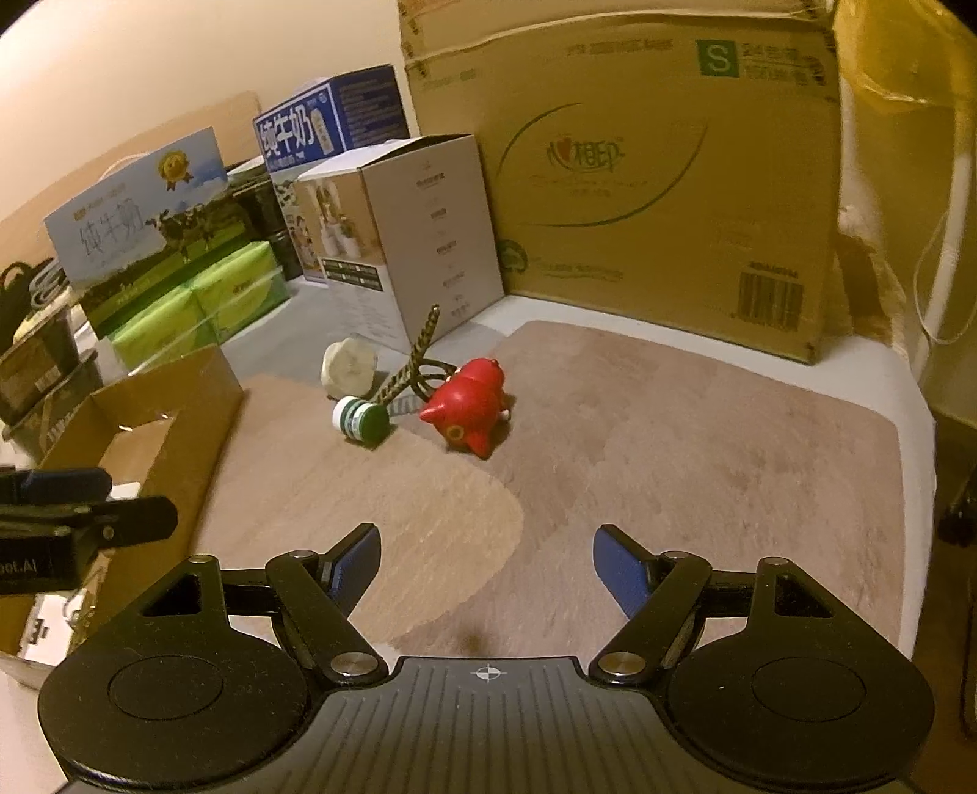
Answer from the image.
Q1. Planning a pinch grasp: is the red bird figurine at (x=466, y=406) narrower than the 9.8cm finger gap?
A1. Yes

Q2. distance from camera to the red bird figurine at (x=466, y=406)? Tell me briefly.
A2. Seen from the camera, the red bird figurine at (x=466, y=406) lies at a depth of 29.4cm.

